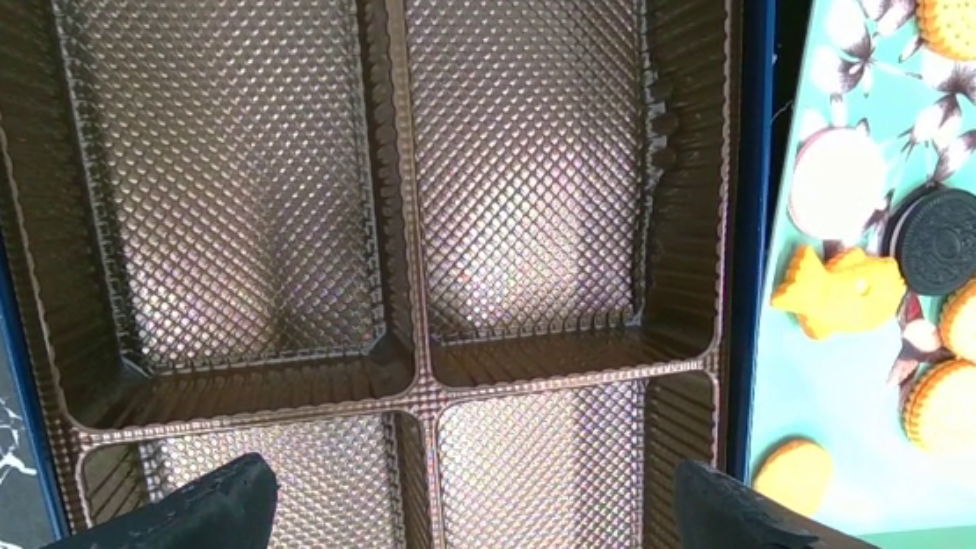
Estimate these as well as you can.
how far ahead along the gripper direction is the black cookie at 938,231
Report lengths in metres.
0.155
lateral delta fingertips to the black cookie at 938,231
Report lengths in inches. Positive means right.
7.6
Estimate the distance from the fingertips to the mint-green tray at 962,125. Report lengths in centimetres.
28.3
